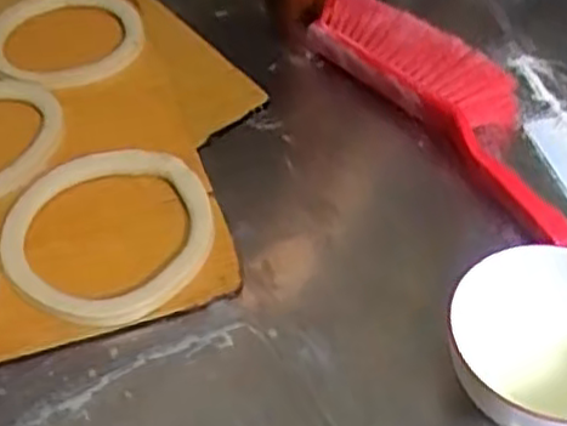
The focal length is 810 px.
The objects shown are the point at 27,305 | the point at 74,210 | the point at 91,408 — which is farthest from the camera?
the point at 74,210

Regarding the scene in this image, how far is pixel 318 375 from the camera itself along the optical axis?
0.611 metres

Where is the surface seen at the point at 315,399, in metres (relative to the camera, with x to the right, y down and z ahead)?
(0.023, 0.137, 0.599)

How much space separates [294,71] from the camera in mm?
855

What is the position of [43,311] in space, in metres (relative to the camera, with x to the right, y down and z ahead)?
(-0.191, 0.078, 0.642)

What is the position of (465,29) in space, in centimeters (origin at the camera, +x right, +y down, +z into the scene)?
(23.9, -24.1, 106.8)

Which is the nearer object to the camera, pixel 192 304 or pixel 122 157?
pixel 192 304

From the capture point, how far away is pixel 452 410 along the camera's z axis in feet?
1.953

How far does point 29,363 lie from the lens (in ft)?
2.027

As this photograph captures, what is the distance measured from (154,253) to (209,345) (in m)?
0.116

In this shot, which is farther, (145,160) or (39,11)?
(39,11)

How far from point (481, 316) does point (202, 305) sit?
22.3 centimetres

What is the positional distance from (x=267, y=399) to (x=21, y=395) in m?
0.182

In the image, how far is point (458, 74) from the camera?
0.809 meters

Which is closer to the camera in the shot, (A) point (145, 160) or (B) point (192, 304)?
(B) point (192, 304)

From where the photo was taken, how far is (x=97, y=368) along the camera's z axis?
0.609m

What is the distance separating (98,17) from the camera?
1055mm

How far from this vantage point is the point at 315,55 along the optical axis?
88.4 centimetres

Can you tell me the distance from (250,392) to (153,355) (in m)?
0.080

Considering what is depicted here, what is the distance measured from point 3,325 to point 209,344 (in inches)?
6.43

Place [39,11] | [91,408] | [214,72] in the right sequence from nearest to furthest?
1. [91,408]
2. [214,72]
3. [39,11]

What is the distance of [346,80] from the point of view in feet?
2.819

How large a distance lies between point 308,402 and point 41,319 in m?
0.219
